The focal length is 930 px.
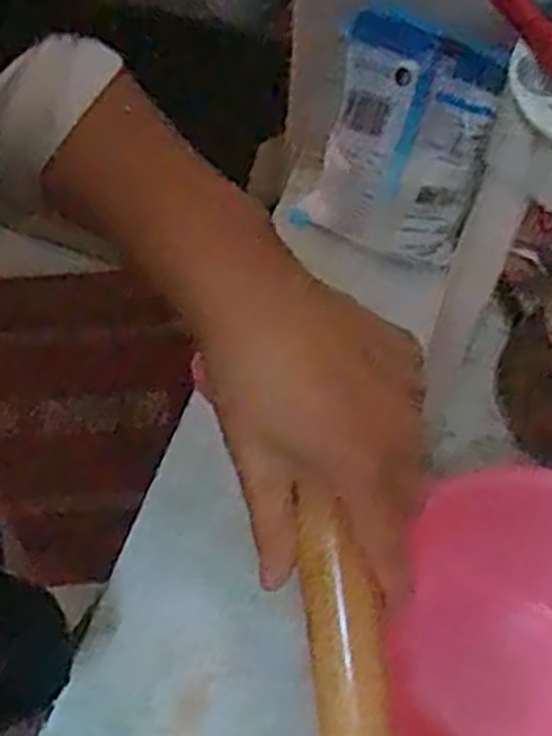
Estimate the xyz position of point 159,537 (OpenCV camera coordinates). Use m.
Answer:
(-0.063, 0.091, 0.501)

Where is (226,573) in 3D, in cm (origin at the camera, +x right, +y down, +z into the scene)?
(-2.6, 11.0, 49.8)

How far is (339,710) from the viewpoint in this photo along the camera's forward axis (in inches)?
13.00

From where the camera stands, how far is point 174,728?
0.473 m

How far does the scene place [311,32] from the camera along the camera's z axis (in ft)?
1.718

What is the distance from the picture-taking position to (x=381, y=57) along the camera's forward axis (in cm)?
50.7

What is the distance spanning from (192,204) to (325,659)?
0.558ft

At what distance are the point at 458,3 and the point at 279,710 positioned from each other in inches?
15.78

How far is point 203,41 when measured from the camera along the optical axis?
56.8 cm

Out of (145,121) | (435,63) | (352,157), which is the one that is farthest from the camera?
(352,157)

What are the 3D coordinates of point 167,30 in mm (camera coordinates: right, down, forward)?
(-68, -210, 575)

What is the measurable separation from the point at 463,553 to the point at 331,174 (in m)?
0.239

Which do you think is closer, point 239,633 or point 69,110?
point 69,110

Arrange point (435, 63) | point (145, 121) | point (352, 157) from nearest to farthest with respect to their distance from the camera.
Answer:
point (145, 121), point (435, 63), point (352, 157)

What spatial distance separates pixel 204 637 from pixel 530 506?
0.600 ft

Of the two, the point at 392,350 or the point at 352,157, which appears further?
the point at 352,157

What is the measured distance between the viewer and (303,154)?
1.871ft

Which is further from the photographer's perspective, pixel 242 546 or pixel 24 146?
pixel 242 546

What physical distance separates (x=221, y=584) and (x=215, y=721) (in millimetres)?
68

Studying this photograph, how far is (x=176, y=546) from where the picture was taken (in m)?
0.500

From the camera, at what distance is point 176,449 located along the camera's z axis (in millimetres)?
504

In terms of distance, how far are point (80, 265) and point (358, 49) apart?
242mm

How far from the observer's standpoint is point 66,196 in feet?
1.113
